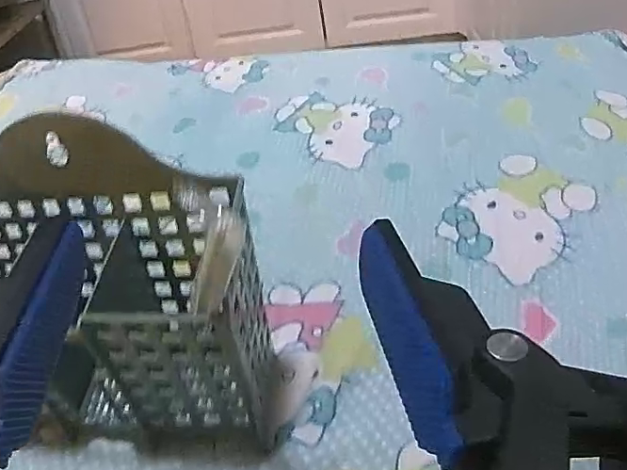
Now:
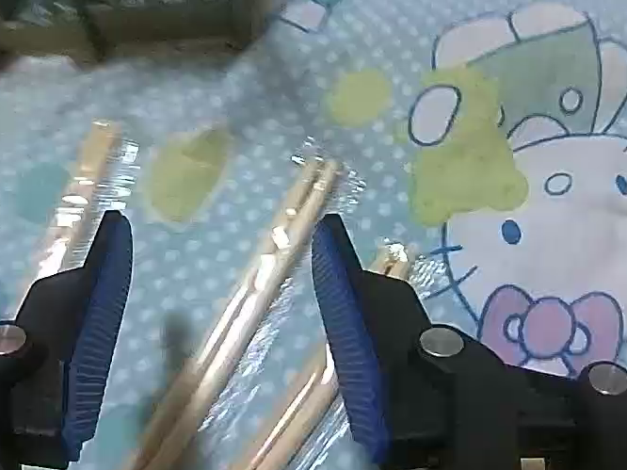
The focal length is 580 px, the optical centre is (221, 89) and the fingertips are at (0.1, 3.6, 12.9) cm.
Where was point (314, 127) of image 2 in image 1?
out of view
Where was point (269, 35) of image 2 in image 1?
[282, 450]
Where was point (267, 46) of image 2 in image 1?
[280, 459]
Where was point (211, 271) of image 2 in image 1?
out of view
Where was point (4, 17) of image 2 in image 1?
[79, 412]
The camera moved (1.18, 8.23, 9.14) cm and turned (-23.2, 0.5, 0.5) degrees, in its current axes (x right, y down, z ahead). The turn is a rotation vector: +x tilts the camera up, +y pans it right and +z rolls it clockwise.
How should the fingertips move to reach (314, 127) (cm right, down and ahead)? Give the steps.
Same point in image 1: out of view, so can't triangulate
Estimated depth ≈ 17.6 cm
Right of the camera = (x - centre x) · depth / focal length = (314 - 221) · 17.6 / 580 = 2.8 cm
Down from the camera = (y - centre y) · depth / focal length = (127 - 89) · 17.6 / 580 = 1.2 cm
Offset = (right, down, depth) - fingertips = (2.8, 1.2, 17.6) - (0.1, 3.6, 12.9) = (2.7, -2.4, 4.7) cm
Between the fingers? no
